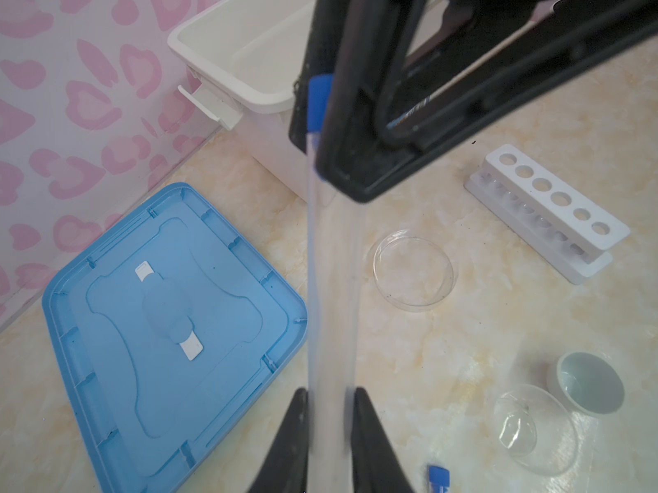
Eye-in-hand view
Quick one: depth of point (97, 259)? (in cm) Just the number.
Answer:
40.5
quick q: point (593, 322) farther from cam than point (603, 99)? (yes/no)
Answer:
no
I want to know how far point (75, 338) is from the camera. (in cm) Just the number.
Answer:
34.8
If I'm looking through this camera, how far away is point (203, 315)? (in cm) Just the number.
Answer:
33.2
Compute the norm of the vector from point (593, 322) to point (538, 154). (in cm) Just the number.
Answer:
20.9
